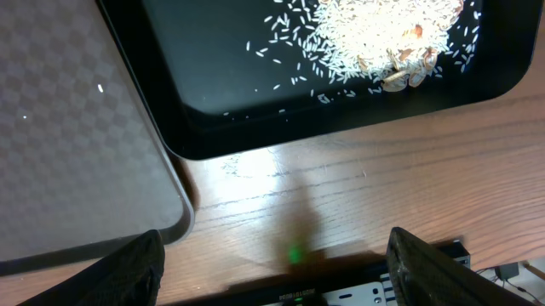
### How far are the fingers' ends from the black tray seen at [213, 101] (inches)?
Something like 6.8 in.

